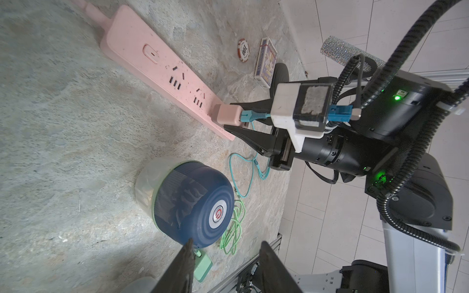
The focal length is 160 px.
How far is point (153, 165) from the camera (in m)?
0.21
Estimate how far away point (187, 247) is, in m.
0.09
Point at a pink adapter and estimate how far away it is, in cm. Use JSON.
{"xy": [132, 45], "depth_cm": 16.8}
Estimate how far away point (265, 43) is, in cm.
37.8
